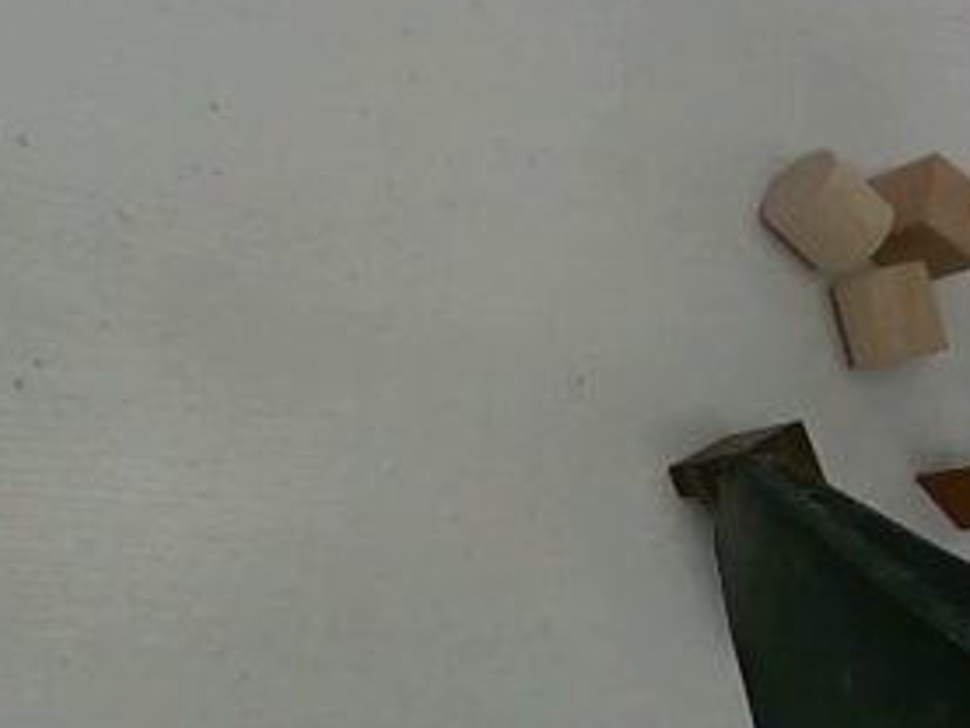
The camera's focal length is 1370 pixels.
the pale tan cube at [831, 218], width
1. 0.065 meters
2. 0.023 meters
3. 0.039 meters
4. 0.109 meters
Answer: 3. 0.039 meters
